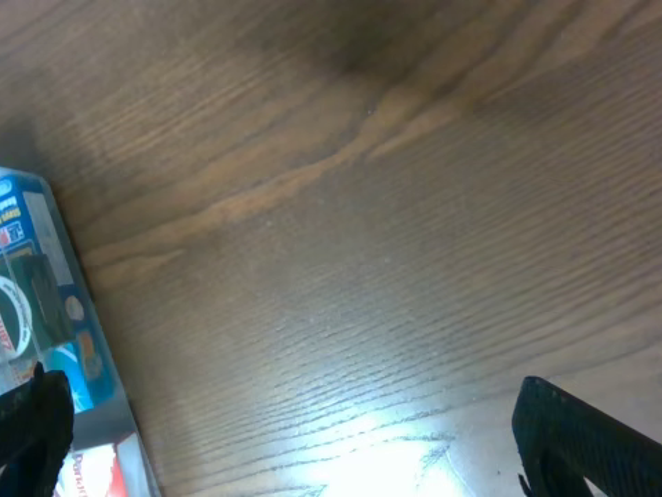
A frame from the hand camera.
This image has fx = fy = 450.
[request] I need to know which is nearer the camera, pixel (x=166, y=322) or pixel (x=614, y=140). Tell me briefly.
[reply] Pixel (x=614, y=140) is in front.
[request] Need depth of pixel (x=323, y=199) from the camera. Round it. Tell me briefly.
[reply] 29 centimetres, roughly.
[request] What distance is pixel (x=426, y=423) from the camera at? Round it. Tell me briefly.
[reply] Around 29 centimetres.
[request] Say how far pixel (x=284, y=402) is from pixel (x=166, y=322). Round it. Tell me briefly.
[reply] Somewhere around 10 centimetres.
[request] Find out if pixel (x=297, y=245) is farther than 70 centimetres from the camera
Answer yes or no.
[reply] no
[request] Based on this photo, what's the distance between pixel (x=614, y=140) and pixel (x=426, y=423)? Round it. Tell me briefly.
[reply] 20 centimetres or so.
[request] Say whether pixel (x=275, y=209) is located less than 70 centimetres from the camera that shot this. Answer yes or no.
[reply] yes
